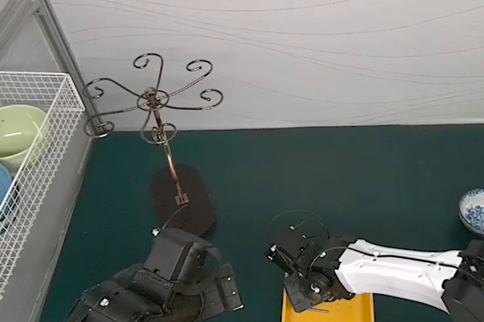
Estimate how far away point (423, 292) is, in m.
0.56
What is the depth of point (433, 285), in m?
0.55
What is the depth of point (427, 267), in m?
0.57
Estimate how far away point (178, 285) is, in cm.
56.2
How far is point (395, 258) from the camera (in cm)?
61.7
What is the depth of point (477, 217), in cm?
105.9
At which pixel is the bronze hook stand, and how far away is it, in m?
(183, 201), 1.072 m
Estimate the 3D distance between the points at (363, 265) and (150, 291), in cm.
27.1
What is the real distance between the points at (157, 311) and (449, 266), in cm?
33.3
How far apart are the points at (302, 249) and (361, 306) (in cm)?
25.4
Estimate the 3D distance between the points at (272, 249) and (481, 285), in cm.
32.2
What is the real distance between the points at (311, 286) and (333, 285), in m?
0.04
